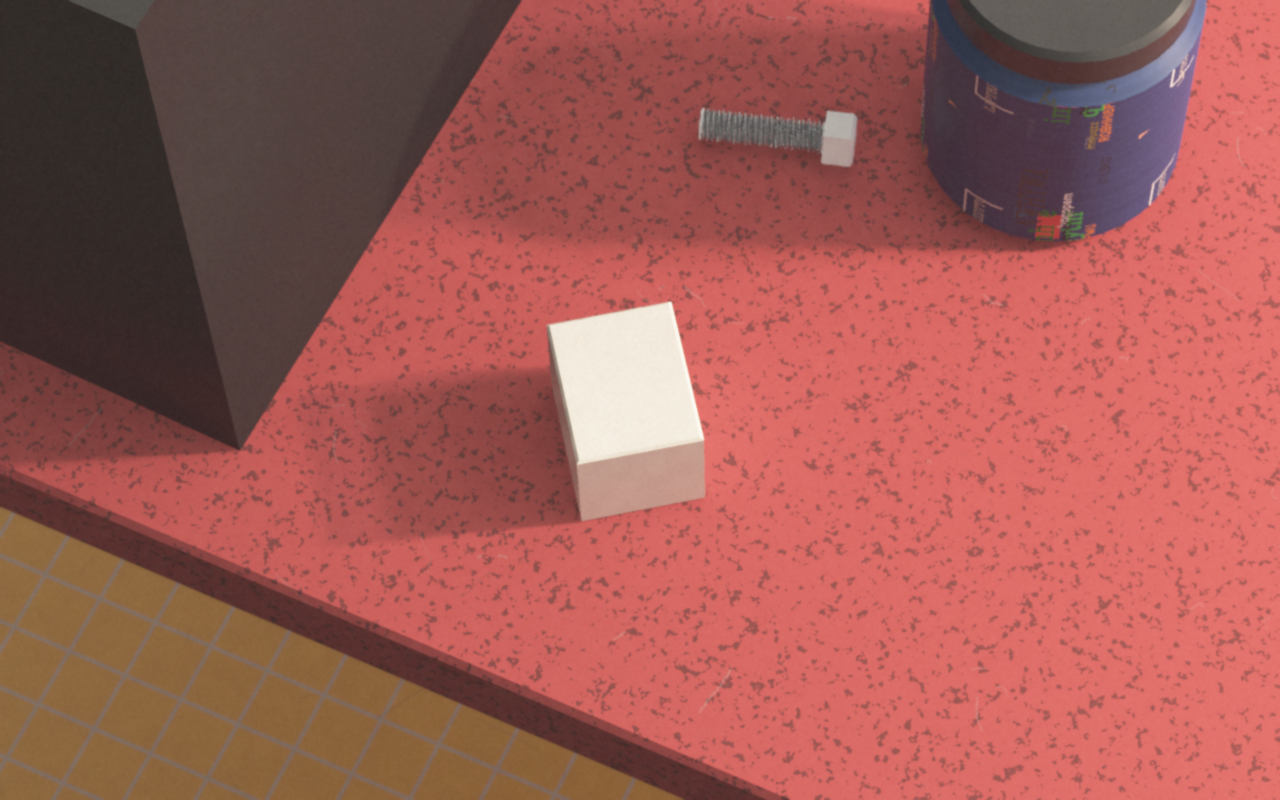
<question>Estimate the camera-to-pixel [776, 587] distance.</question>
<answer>109.5 centimeters</answer>
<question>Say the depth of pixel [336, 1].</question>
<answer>104.3 centimeters</answer>
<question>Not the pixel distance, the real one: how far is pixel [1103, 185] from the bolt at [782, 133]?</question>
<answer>10.1 centimeters</answer>
